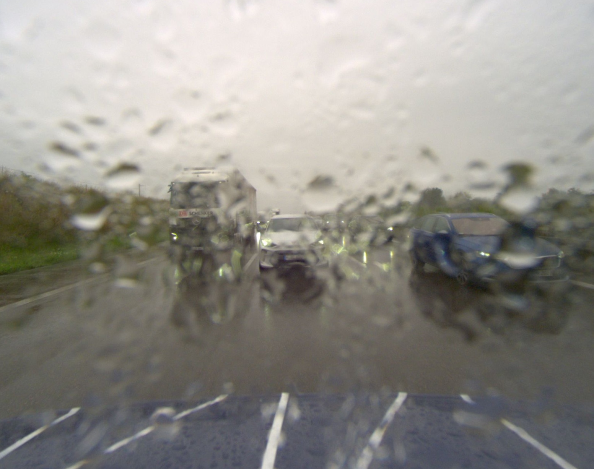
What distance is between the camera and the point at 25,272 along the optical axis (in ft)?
38.5

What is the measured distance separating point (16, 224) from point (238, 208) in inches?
427

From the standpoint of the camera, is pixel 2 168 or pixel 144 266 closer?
pixel 144 266

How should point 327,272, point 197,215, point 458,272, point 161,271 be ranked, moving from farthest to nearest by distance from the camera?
point 197,215, point 161,271, point 327,272, point 458,272

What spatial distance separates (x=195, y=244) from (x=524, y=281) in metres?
11.4

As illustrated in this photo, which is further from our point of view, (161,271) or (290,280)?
(161,271)

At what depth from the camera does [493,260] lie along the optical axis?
6.64m

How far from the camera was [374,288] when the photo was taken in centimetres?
783

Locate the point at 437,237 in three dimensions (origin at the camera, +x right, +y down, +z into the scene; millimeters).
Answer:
(3144, 44, 7933)

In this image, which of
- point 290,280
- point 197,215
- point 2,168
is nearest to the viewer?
point 290,280

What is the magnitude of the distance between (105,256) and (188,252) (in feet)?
17.6

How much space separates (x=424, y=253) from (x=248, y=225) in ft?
55.2

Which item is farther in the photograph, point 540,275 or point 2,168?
point 2,168

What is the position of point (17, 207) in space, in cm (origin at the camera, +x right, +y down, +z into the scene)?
(-1489, -146, 1799)

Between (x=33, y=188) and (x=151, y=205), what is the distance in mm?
16753

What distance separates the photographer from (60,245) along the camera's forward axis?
713 inches

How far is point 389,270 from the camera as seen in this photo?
1012 cm

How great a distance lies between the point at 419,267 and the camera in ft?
31.9

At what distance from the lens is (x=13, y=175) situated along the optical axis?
72.5 ft

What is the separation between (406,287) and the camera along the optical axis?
796 centimetres

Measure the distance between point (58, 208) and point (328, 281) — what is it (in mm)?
20104

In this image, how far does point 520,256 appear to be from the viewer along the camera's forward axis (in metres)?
6.53

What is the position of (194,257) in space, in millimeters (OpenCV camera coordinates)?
(-4226, 925, 14143)
